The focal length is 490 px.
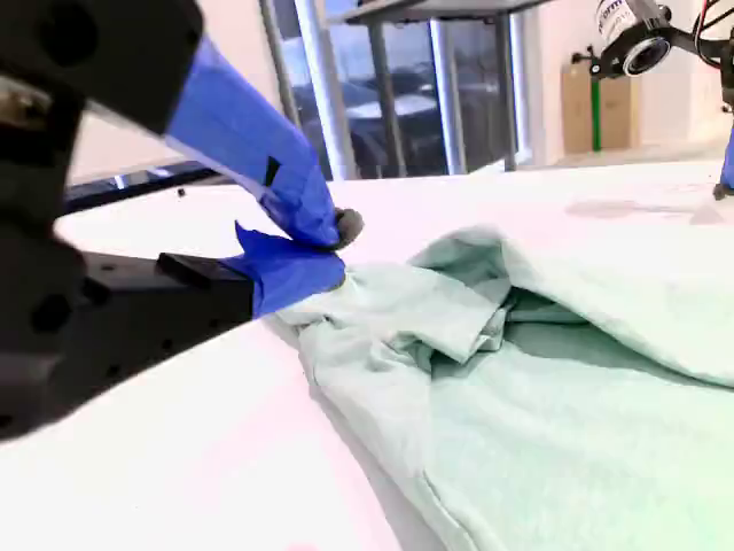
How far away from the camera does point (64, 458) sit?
0.601 ft

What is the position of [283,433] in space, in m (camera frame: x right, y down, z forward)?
(-0.038, 0.065, 0.176)

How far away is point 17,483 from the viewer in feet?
0.568

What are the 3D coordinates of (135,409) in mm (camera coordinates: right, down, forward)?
(-107, 66, 210)

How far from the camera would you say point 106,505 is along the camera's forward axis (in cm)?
15.4

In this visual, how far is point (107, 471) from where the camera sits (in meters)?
0.172

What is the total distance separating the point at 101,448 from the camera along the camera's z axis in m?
0.186

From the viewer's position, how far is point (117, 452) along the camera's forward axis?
0.595 ft

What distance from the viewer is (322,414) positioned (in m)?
0.183

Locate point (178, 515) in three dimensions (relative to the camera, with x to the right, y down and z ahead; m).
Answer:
(-0.061, 0.079, 0.144)

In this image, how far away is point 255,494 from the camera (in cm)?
14.8

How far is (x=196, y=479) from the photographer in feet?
0.522
